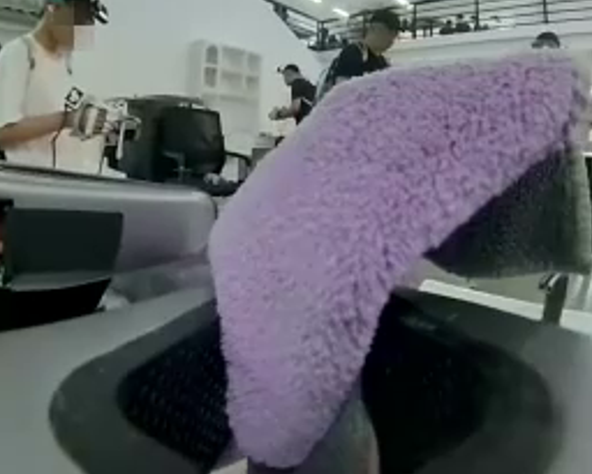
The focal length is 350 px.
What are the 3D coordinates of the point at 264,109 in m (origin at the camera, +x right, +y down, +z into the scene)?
(-0.448, -1.715, 4.550)

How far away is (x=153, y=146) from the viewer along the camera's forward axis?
231.4 cm

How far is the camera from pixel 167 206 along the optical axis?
5.26 inches

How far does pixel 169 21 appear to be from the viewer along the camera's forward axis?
313.1 cm

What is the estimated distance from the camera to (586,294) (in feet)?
5.462

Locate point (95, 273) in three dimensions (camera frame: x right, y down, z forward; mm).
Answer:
(-67, 16, 115)

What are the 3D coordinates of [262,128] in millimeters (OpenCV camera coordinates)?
(-474, -1456, 4594)

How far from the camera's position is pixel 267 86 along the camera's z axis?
14.780ft

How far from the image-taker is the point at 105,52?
2673 millimetres

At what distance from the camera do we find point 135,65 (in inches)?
117.56

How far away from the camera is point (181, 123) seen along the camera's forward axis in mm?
2387

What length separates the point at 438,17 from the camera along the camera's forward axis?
5203mm

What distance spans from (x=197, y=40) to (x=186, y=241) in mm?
4143
